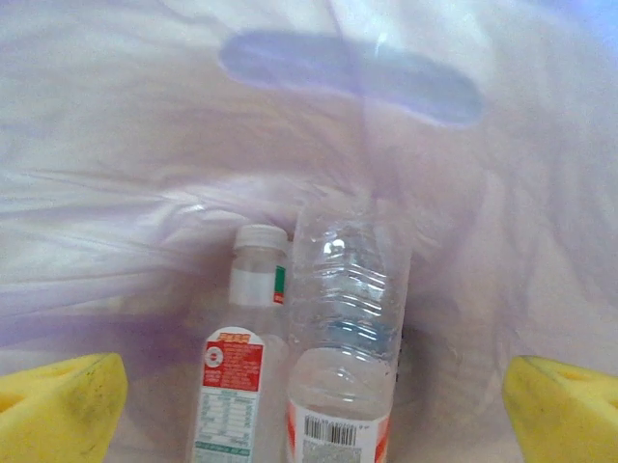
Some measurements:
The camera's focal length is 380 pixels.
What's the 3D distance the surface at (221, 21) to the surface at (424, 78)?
62 mm.
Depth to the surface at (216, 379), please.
244 mm.
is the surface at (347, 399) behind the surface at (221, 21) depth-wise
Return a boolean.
True
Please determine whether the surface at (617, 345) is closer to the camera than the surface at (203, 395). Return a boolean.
True
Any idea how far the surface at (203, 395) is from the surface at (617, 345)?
219 mm.
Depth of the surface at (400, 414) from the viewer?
310 mm.
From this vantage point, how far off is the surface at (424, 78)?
117 mm.
